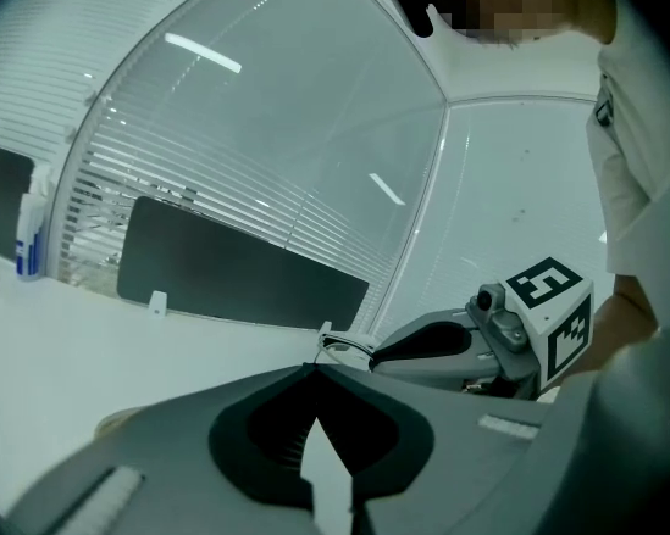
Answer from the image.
I'd like the distance from the camera to the spot at <360, 185>. Give it in cm. A rough figure will do. Just the number.
67
Quick one: depth of the spot at <180, 161>? Give it in cm. A rough figure will do. Just the number.
31
From the camera, how far is the spot at <487, 295>? Give it in cm. A rough figure will do. Just the number.
15
